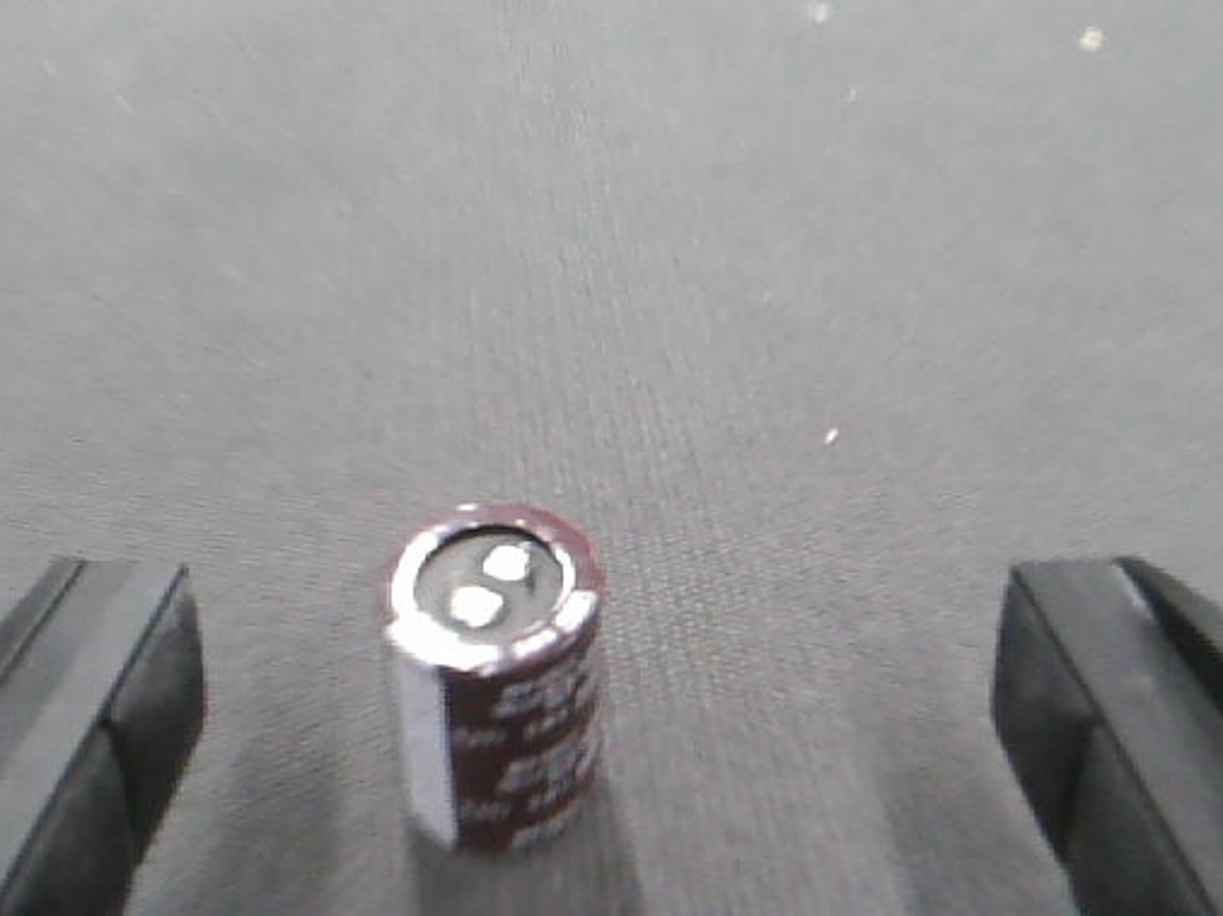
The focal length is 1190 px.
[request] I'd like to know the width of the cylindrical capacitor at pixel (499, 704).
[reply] 0.029 meters
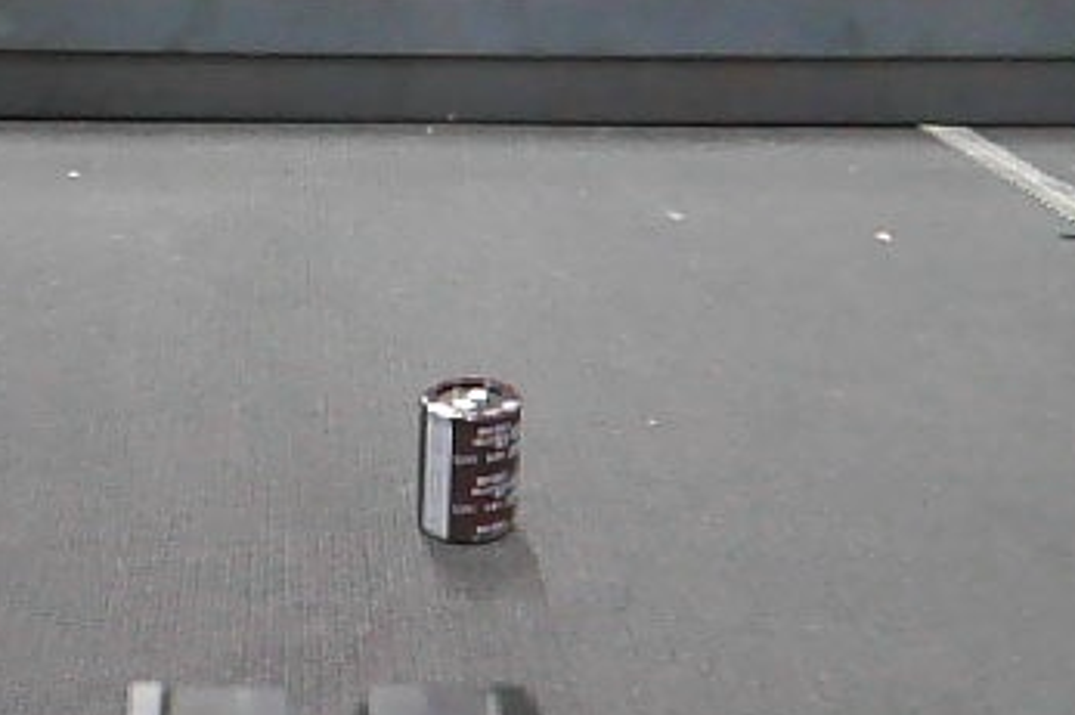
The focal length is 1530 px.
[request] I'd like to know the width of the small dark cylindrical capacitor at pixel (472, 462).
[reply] 0.029 meters
